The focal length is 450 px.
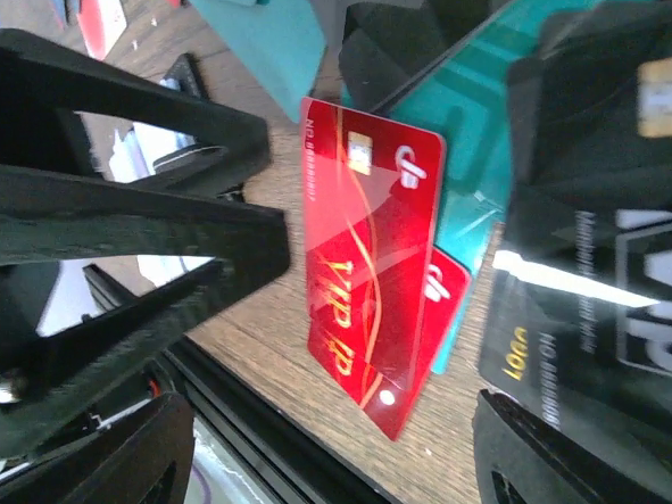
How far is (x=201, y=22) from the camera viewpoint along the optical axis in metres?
0.172

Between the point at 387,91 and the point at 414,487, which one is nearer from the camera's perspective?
the point at 387,91

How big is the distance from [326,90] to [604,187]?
80 millimetres

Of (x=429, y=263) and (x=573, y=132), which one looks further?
(x=429, y=263)

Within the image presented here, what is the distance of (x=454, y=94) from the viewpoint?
97 millimetres

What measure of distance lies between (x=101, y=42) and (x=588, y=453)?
1.026ft

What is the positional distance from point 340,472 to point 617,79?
219 millimetres

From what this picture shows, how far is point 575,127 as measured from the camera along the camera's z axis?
7.8cm

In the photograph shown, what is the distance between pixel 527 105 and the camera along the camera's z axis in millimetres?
84

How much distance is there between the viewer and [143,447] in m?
0.074

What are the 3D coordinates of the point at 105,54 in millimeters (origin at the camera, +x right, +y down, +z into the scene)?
(-142, -122, 269)

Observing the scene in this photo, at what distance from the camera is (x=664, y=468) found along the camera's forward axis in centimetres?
8.5

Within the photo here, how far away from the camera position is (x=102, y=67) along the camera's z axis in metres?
0.122

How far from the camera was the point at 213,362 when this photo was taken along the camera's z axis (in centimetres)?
33.3

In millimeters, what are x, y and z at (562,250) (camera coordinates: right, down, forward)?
(44, 0, 87)

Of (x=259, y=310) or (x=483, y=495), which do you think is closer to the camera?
(x=483, y=495)

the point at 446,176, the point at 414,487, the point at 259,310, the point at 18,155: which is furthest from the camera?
the point at 259,310

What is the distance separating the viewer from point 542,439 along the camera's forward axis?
0.071m

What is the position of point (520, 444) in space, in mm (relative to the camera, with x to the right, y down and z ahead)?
(31, 33, 75)

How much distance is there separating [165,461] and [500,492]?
0.065 metres

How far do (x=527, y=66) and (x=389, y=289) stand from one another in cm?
7.2

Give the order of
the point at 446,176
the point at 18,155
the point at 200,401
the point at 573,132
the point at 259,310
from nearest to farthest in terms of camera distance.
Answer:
the point at 573,132, the point at 446,176, the point at 18,155, the point at 259,310, the point at 200,401

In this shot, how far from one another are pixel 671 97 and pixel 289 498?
28.6 cm
